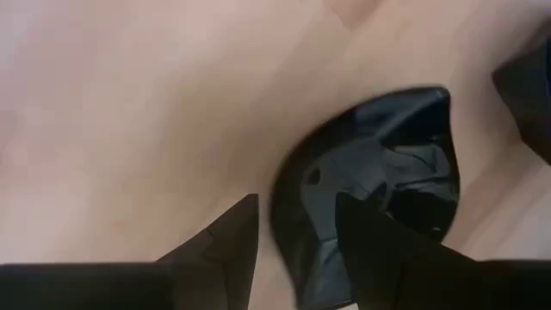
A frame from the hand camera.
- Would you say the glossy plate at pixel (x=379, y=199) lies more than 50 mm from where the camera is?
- Yes.
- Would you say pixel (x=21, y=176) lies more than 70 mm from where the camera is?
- Yes.
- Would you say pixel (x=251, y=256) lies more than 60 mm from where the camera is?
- Yes.
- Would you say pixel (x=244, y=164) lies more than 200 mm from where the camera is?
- No.
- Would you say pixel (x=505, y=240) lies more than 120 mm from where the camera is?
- Yes.
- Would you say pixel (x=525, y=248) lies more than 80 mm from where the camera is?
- Yes.
